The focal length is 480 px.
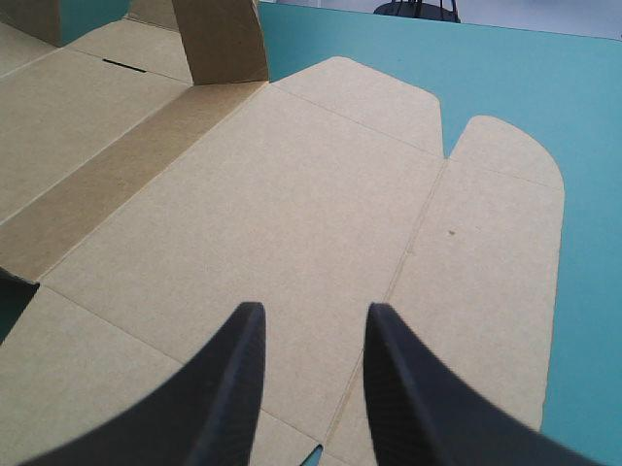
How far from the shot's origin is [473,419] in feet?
0.236

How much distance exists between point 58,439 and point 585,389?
0.282 m

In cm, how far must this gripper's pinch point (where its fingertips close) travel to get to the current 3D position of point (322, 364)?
16.4

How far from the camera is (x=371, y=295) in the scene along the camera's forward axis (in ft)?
1.029

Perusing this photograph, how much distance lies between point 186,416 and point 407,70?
53.2 centimetres

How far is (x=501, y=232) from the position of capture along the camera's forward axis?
365 mm

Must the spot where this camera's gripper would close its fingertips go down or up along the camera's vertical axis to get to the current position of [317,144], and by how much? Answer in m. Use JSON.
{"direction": "up", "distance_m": 0.092}

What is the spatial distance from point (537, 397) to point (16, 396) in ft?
0.917

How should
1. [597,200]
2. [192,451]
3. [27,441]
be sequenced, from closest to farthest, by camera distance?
[192,451], [27,441], [597,200]

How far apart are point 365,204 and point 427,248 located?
5.9 cm

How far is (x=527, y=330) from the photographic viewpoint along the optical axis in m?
0.303

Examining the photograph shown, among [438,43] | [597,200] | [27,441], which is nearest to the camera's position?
[27,441]

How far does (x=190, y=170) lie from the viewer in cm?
39.3

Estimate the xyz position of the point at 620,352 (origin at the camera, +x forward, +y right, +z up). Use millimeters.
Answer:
(294, 189, -87)

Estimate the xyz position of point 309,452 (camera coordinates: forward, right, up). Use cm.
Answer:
(24.2, 0.0, -12.1)

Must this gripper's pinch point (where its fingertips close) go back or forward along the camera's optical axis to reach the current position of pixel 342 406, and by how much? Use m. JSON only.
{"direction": "forward", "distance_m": 0.137}

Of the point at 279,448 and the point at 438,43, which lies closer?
the point at 279,448

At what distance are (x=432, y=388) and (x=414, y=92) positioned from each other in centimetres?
46.9

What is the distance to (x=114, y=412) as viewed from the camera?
9.68 inches

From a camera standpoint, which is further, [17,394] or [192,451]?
[17,394]

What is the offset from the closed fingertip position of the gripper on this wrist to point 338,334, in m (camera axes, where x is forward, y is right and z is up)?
(0.169, 0.016, -0.043)

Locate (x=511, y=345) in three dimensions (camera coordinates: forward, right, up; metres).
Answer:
(0.294, 0.123, -0.082)

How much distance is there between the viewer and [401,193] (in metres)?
0.390

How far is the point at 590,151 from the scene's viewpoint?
0.447 metres

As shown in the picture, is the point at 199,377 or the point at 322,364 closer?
the point at 199,377

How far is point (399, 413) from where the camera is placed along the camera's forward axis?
0.084 m

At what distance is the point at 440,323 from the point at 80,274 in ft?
0.756
